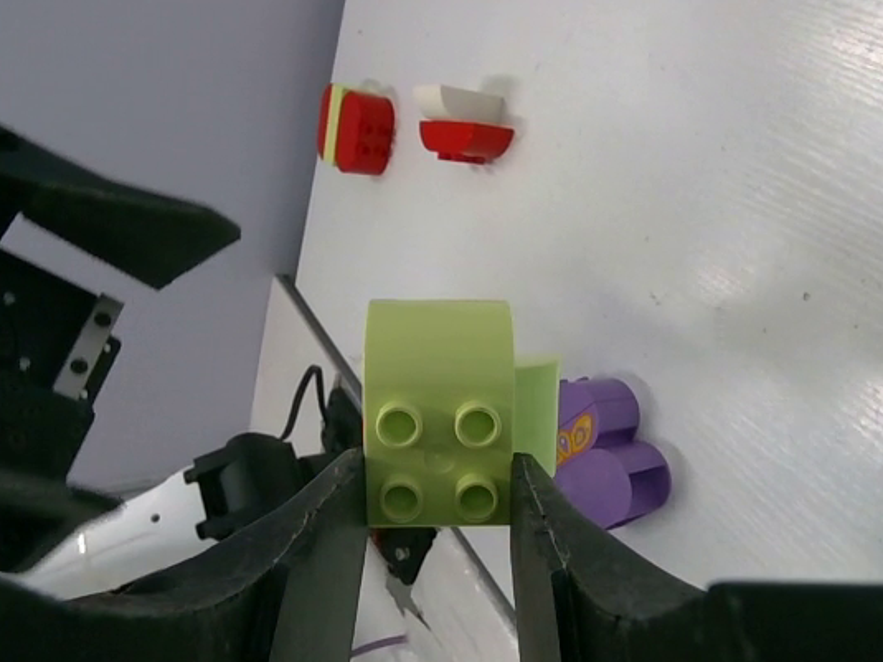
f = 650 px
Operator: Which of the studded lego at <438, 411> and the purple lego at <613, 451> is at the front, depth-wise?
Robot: studded lego
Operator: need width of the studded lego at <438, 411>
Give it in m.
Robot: 0.031
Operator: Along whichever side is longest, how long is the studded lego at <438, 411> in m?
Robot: 0.048
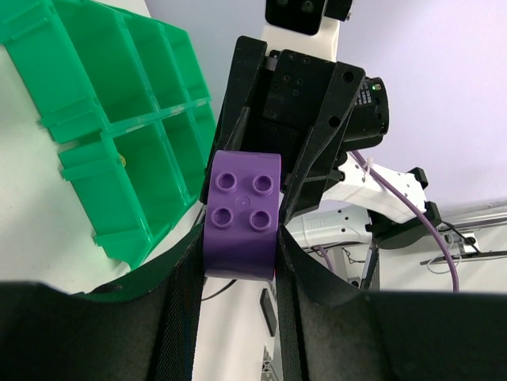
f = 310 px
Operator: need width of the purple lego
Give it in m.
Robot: 0.031
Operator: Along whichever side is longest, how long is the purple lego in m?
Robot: 0.056
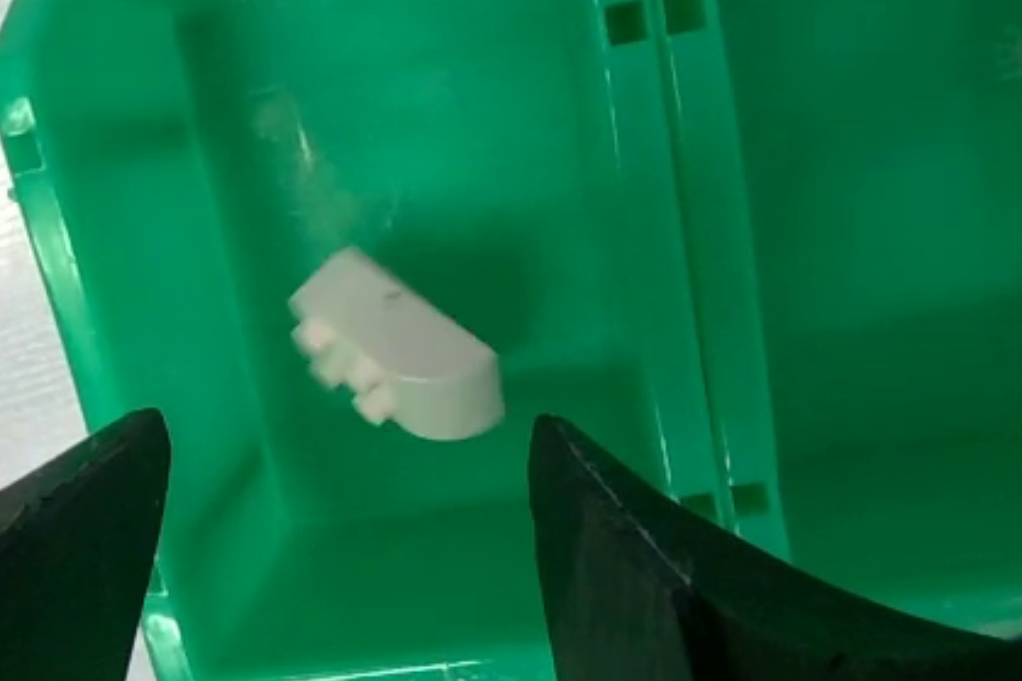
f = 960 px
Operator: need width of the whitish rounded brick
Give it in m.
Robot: 0.029
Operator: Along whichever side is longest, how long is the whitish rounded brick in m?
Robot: 0.055
